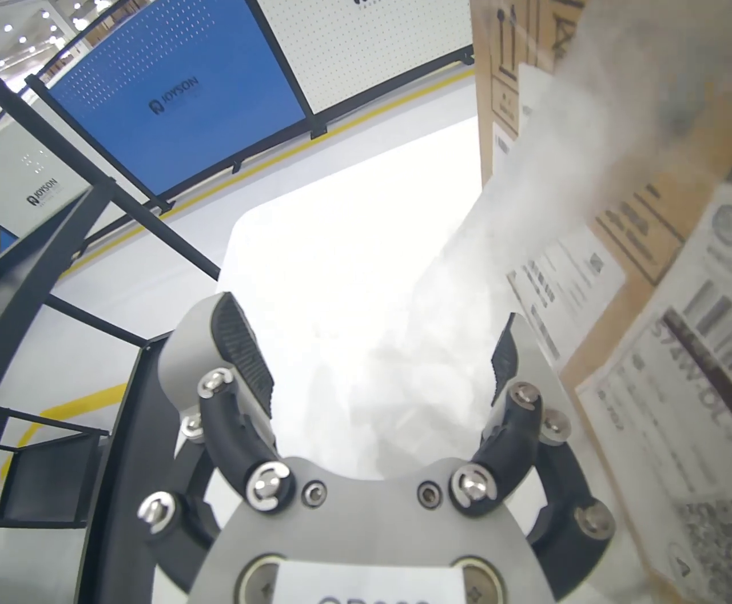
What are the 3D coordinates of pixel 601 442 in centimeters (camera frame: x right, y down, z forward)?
(10.2, 6.3, 11.5)

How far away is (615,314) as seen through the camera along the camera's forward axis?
0.268 feet

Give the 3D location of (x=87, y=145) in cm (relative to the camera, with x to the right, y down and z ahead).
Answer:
(-206.9, -113.1, 180.1)

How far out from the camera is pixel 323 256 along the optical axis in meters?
0.28

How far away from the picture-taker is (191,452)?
0.257 ft

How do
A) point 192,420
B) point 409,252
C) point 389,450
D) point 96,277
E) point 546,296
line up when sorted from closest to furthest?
point 192,420
point 546,296
point 389,450
point 409,252
point 96,277

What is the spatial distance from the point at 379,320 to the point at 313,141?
7.414ft

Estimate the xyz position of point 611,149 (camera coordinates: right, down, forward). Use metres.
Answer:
(0.059, -0.038, 0.063)

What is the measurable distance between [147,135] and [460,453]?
2.72 m

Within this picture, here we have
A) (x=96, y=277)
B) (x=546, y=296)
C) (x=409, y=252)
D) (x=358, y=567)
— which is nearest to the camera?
(x=358, y=567)

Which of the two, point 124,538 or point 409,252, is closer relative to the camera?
point 409,252

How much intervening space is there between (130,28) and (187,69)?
34.8 cm

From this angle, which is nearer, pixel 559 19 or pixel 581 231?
pixel 559 19

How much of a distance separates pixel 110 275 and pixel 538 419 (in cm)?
276.4

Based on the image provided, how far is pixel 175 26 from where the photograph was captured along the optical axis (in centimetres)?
144.6

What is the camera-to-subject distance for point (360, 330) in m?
0.21

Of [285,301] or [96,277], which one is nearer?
[285,301]

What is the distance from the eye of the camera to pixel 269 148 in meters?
2.17

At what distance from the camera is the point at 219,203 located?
6.622 ft

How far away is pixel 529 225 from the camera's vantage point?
0.12 meters

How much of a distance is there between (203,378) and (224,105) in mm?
2452

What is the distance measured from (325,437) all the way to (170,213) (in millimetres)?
2803

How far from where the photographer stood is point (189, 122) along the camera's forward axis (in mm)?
1858
